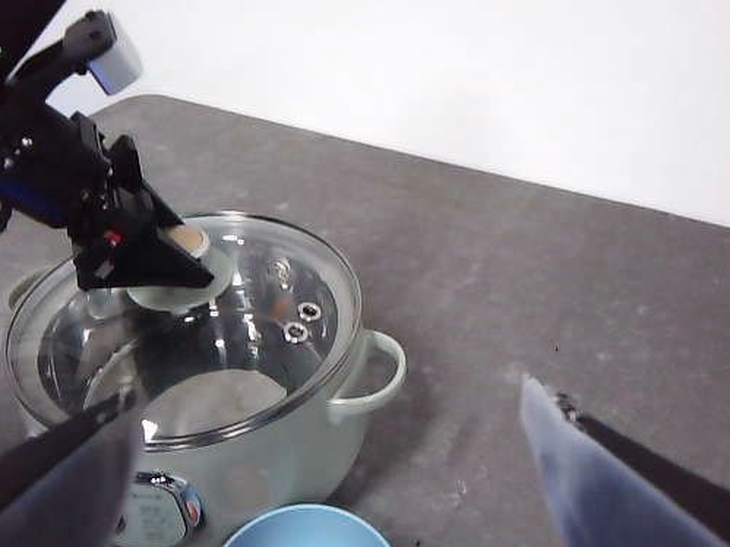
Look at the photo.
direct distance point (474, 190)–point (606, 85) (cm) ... 18.6
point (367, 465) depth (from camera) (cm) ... 51.1
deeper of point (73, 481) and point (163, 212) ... point (163, 212)
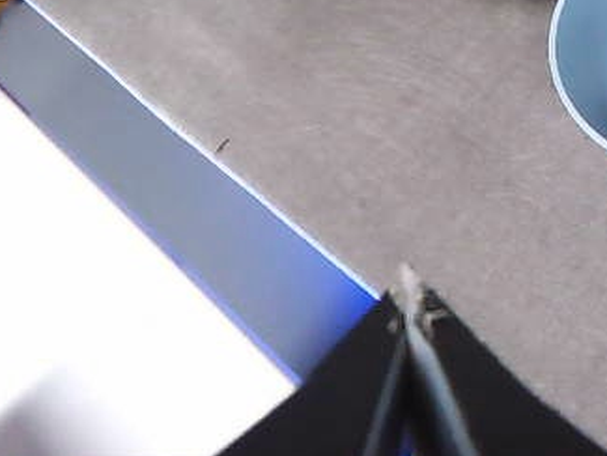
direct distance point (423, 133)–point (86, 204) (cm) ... 19.4
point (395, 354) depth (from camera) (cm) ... 10.9
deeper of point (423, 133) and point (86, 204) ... point (86, 204)
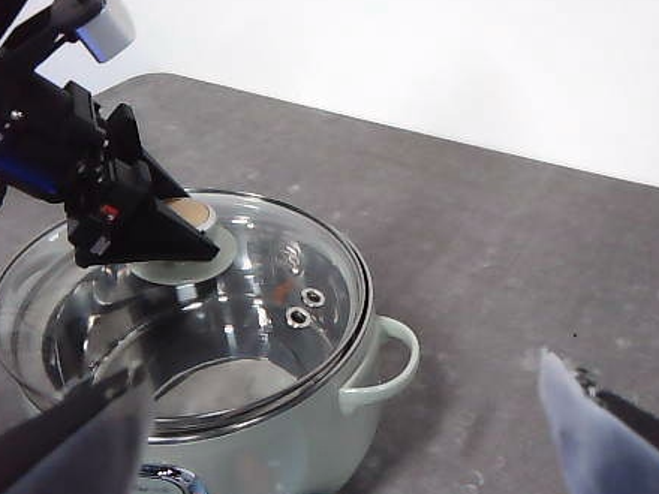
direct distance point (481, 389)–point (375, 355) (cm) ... 16.1
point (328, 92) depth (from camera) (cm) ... 95.7
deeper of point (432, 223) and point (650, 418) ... point (432, 223)
